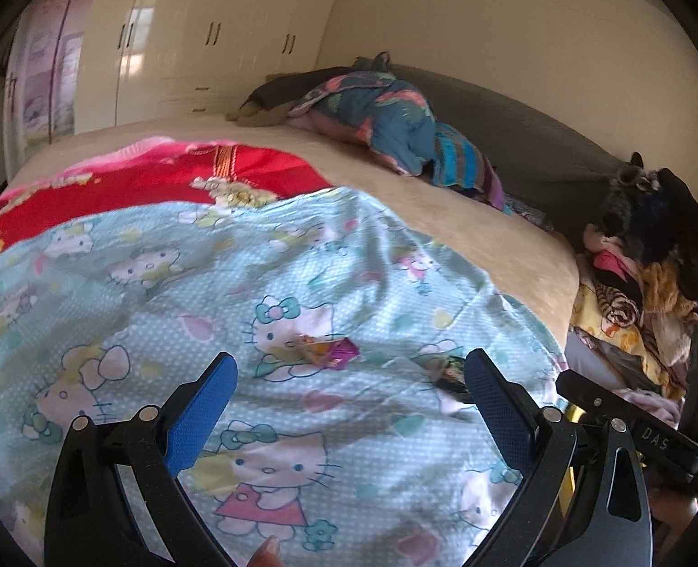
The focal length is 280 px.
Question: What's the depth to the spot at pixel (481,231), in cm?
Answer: It's 75.0 cm away.

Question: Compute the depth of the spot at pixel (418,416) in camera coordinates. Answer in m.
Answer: 0.216 m.

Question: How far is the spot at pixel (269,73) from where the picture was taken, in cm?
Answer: I'd estimate 210.3 cm.

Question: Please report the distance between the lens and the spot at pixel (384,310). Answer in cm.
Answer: 33.1 cm or so.

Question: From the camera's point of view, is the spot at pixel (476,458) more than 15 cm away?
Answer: yes

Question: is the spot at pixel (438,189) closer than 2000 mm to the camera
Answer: yes

